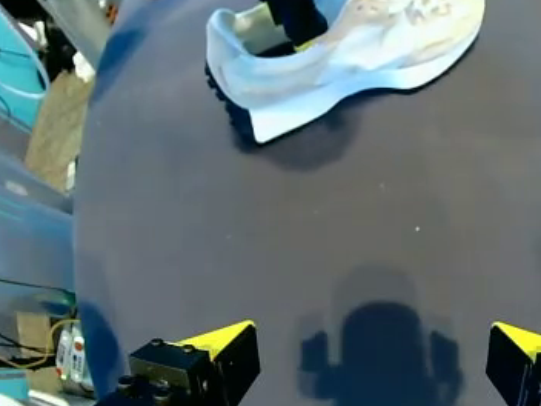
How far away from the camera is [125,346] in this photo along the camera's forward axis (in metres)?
0.306

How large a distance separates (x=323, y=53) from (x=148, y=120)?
244 millimetres

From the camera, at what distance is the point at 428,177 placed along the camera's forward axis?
0.253 metres

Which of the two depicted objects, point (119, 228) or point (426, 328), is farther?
point (119, 228)

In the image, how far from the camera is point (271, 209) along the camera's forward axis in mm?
291

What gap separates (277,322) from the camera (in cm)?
26.2

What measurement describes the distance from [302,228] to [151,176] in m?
0.185

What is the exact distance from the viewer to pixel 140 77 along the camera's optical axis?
409 mm

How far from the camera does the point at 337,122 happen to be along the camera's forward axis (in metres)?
0.295

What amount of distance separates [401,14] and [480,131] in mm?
133

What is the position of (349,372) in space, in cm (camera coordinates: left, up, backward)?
(-5.6, -13.9, -23.2)

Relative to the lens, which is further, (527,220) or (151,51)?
(151,51)

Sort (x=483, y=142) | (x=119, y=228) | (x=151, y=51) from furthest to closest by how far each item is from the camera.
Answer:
1. (x=151, y=51)
2. (x=119, y=228)
3. (x=483, y=142)

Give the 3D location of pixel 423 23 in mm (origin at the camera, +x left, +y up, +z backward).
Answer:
(-120, 158, -225)

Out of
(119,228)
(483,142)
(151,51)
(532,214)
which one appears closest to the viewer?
(532,214)

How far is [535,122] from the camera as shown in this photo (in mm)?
231

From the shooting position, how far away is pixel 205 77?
365 mm

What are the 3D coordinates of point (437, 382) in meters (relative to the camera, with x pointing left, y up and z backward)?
(-0.124, -0.147, -0.206)

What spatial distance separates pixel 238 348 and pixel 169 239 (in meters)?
0.230

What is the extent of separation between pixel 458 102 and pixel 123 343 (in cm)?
42.8

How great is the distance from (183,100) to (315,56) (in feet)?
0.640

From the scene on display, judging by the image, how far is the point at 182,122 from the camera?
355mm

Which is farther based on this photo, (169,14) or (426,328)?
(169,14)
